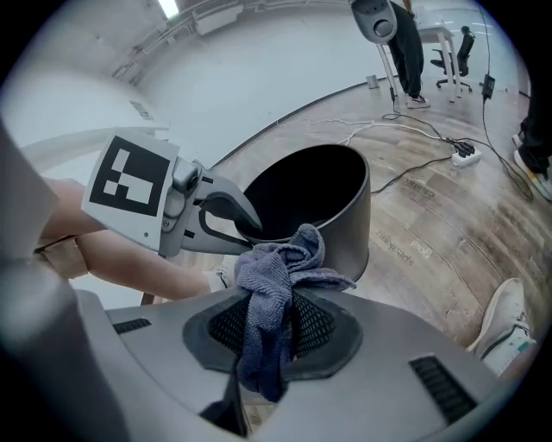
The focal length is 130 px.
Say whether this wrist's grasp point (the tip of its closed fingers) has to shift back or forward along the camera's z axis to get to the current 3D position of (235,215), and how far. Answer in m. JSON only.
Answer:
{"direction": "forward", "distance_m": 0.085}

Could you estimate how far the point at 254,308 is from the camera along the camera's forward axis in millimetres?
73

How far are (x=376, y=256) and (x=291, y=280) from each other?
306mm

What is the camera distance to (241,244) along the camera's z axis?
16.7cm

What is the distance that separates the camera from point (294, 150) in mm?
987

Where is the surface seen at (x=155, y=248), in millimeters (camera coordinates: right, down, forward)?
(-95, 24, 81)

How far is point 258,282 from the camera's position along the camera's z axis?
0.261 feet

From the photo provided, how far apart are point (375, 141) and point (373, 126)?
0.258 metres

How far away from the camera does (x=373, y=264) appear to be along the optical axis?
10.30 inches

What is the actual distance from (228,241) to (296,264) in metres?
0.096

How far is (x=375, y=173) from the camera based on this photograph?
1.395 feet

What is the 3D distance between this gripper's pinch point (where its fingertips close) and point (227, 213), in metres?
0.126

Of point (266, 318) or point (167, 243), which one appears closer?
point (266, 318)

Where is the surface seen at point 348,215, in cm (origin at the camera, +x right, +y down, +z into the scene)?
(8.4, -0.3, 13.7)

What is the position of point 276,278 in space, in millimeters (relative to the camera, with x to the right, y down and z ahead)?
(1, 40, 83)

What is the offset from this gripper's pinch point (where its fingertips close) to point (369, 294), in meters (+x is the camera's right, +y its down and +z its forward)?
(0.218, 0.117, 0.120)

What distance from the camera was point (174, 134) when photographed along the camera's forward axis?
2.087 metres

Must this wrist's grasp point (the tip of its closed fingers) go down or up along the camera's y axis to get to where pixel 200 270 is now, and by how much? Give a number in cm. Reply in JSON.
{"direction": "down", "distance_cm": 22.2}

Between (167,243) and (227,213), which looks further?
(227,213)

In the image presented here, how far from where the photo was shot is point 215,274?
33.2cm

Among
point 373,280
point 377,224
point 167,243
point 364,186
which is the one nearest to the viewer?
point 167,243

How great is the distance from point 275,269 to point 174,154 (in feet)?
0.426

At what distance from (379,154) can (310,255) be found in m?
0.679

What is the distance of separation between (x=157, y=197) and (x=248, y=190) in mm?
189

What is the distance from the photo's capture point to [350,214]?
0.454ft

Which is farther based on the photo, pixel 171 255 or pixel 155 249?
pixel 171 255

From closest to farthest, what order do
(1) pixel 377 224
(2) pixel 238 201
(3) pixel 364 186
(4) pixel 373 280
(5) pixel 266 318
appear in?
(5) pixel 266 318 < (3) pixel 364 186 < (2) pixel 238 201 < (4) pixel 373 280 < (1) pixel 377 224
